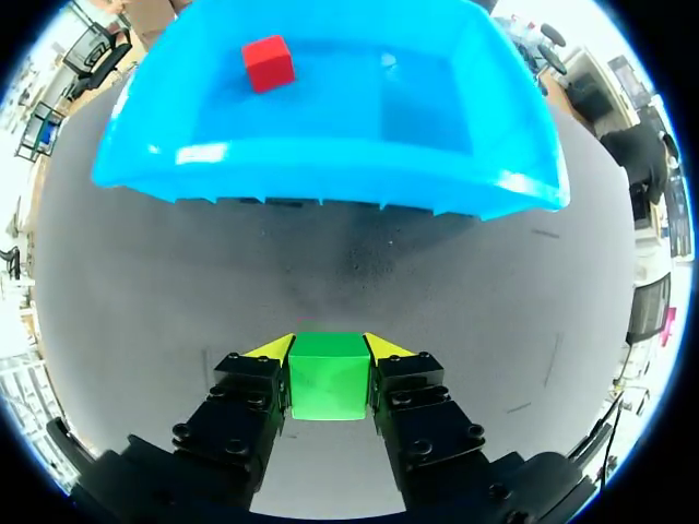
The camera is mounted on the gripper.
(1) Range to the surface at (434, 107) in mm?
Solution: 134 mm
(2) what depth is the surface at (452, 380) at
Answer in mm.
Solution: 130 mm
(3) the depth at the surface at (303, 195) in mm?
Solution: 123 mm
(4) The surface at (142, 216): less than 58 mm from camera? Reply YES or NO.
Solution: NO
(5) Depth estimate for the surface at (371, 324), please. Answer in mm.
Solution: 131 mm
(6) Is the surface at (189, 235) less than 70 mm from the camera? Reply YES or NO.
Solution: NO
